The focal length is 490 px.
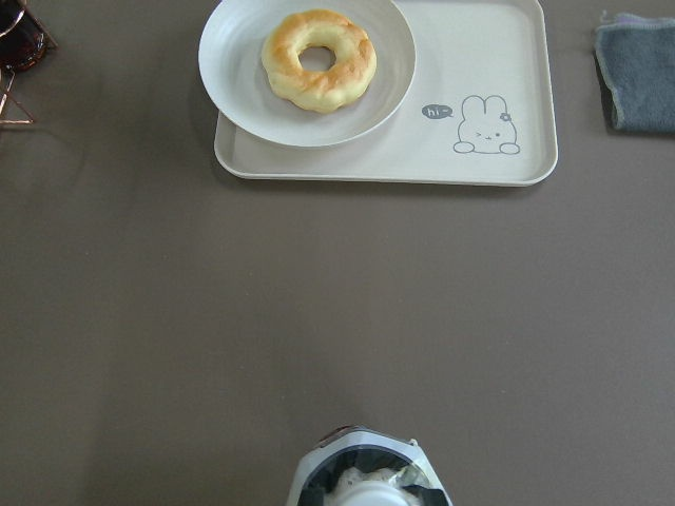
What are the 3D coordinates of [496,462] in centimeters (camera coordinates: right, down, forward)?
(11.8, 15.4, 36.6)

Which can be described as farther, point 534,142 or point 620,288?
point 534,142

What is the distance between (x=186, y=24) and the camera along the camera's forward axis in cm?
50.3

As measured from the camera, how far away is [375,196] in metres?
0.437

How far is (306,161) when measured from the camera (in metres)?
0.447

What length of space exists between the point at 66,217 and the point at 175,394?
19.1 cm

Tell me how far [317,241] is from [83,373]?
21.9 centimetres

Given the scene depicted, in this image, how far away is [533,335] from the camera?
0.394 m

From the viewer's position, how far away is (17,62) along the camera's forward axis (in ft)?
1.567

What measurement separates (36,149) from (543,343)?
48.7cm

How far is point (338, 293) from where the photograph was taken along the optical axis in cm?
41.0

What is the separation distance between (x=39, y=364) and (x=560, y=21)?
1.888 feet

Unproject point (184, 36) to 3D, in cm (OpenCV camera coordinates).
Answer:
(-15.7, -22.4, 49.9)

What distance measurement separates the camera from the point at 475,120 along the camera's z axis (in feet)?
1.496

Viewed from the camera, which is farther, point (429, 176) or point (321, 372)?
point (429, 176)

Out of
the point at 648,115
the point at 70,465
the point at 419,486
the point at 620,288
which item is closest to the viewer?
the point at 419,486

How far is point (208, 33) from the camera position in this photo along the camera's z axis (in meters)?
0.452

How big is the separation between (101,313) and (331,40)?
1.040 ft

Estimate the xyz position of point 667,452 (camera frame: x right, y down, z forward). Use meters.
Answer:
(0.246, 0.147, 0.364)

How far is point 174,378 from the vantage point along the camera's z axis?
1.288ft

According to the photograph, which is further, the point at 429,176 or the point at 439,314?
the point at 429,176

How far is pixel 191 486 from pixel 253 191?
24.5 centimetres

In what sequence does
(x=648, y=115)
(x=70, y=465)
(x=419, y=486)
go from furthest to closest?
(x=648, y=115) → (x=70, y=465) → (x=419, y=486)
